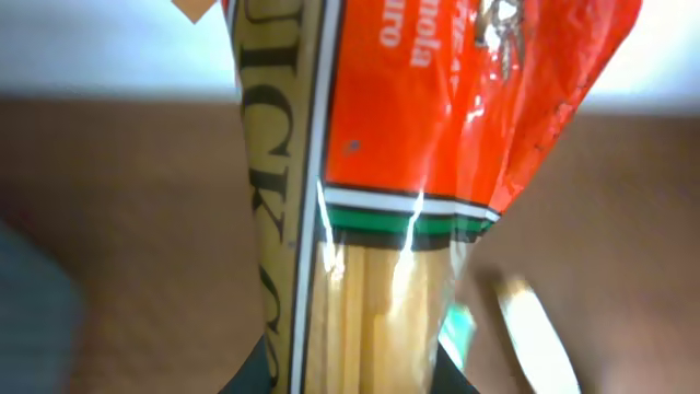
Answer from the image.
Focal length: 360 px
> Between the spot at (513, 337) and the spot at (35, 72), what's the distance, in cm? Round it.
roughly 78 cm
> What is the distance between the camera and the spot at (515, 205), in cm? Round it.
It's 61 cm away.
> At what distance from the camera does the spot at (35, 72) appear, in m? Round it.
Close to 0.52 m.
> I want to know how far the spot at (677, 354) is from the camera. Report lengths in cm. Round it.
I'd say 55 cm.
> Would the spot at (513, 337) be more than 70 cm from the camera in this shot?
no
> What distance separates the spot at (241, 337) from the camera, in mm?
It's 455 mm away.
